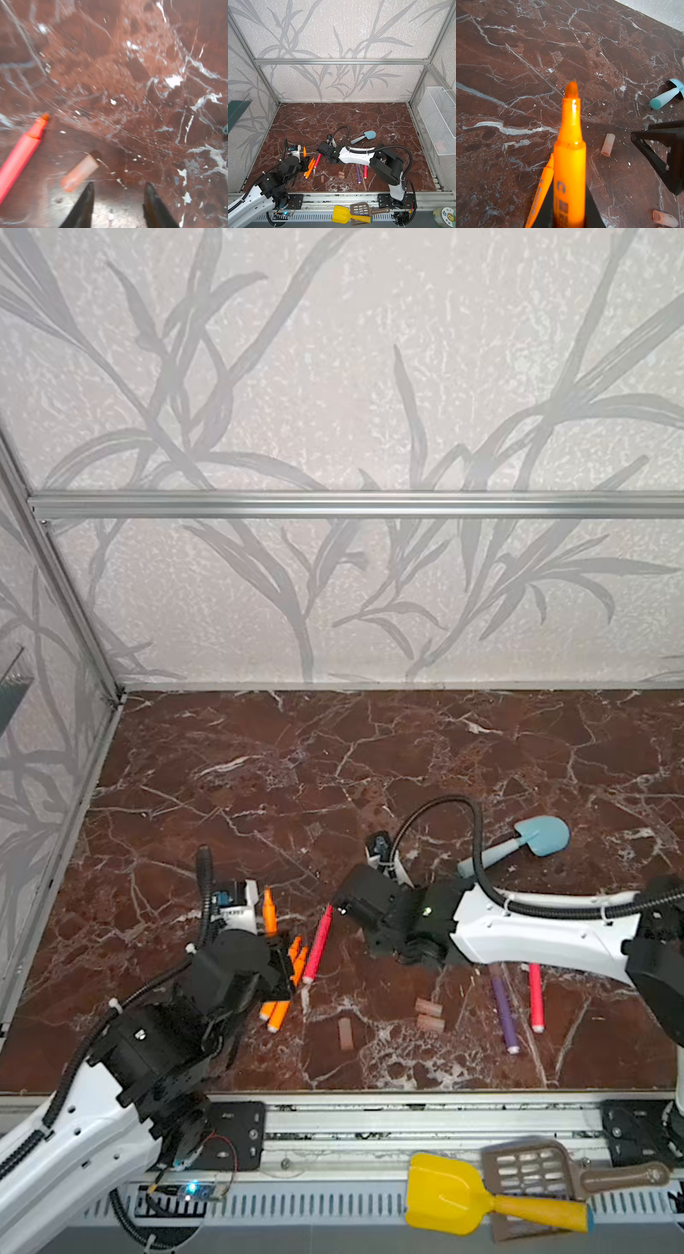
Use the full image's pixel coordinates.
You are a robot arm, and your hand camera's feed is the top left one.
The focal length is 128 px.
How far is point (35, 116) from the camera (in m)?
0.145
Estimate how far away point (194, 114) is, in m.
0.152
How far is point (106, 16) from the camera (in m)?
0.166
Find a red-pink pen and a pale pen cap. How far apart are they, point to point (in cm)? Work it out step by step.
Red-pink pen: pixel (15, 167), depth ~ 12.5 cm
Pale pen cap: pixel (79, 176), depth ~ 13.3 cm
Difference across the image ~ 6.2 cm
Depth difference = 13.3 - 12.5 = 0.8 cm
Total distance = sqrt(difference across the image**2 + depth difference**2) = sqrt(6.2**2 + 0.8**2) = 6.3 cm
